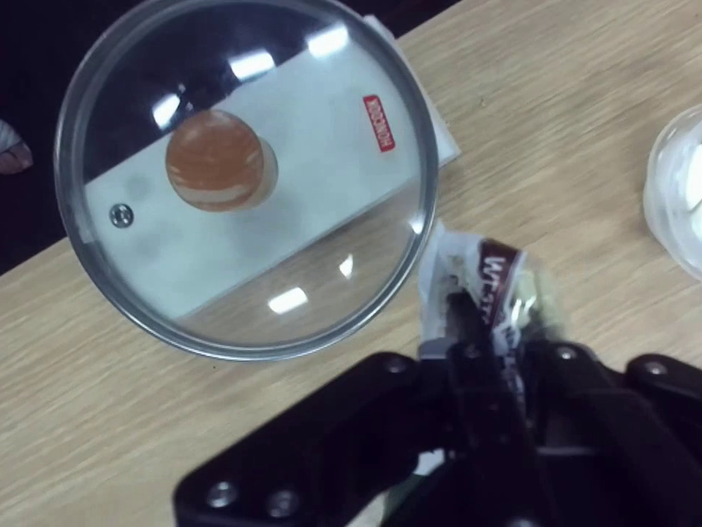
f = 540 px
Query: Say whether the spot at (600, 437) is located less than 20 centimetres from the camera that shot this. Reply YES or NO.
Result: YES
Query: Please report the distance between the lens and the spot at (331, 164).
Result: Roughly 24.9 centimetres from the viewpoint.
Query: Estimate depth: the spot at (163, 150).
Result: Roughly 25.4 centimetres.
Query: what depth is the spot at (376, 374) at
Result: Looks like 11.6 centimetres.
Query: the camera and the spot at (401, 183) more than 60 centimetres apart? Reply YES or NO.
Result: NO
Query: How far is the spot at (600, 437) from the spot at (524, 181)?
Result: About 22.6 centimetres apart.
